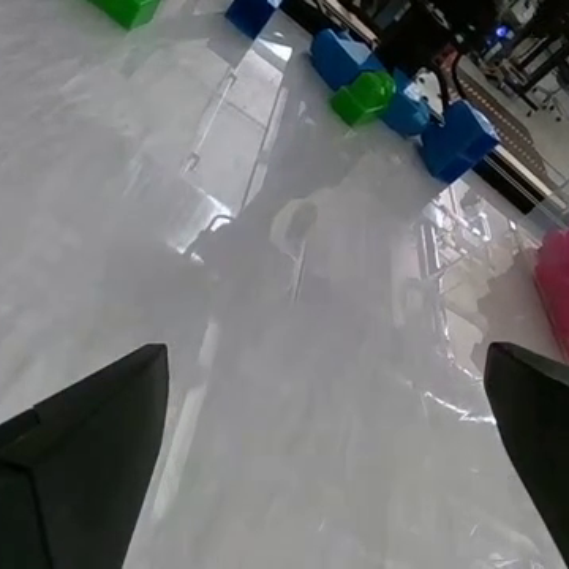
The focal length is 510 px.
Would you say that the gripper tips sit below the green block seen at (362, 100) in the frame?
yes
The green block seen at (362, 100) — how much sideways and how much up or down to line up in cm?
right: 6.5 / up: 5.1
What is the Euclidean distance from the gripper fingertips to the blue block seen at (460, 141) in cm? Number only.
43.3
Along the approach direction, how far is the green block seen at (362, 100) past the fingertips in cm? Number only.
38.1
